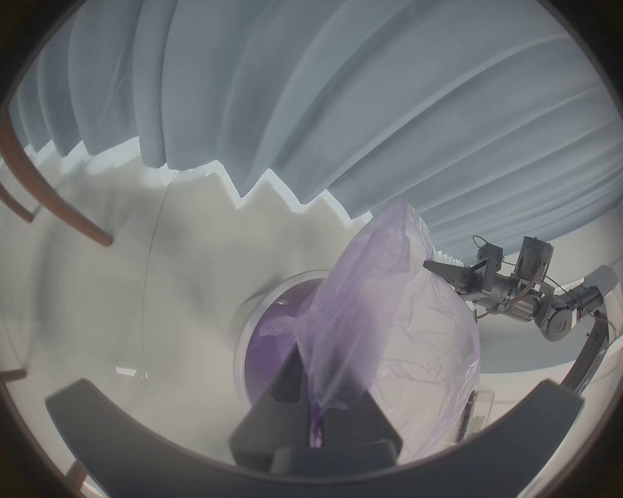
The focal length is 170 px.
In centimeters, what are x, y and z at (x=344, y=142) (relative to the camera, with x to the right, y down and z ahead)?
(7.4, -23.2, 32.2)

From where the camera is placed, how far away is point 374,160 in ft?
1.420

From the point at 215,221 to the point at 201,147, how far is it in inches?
7.20

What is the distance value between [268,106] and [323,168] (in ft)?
0.688

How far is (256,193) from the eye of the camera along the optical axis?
1.531 feet

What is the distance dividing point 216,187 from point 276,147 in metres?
0.194

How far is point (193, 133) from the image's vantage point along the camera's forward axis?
25.7 cm

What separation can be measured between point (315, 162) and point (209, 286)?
1.276ft

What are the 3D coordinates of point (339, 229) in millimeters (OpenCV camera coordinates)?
(107, -75, 612)

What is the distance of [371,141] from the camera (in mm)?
294

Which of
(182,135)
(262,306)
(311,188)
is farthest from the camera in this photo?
(311,188)

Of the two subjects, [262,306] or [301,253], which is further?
[301,253]

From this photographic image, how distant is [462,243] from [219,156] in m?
1.529

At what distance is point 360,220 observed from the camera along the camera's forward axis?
69.8cm

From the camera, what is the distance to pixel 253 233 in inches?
16.96

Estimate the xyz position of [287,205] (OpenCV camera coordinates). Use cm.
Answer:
(-7.3, -13.9, 51.5)

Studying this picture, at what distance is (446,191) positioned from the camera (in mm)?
452

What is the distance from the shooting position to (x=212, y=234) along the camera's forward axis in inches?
14.59

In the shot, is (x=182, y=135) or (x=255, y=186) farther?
(x=255, y=186)

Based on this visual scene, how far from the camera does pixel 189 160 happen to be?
1.039 ft

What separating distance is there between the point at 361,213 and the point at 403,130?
305mm

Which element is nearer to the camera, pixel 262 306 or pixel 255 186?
pixel 262 306

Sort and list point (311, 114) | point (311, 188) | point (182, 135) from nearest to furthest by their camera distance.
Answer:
point (182, 135) < point (311, 114) < point (311, 188)
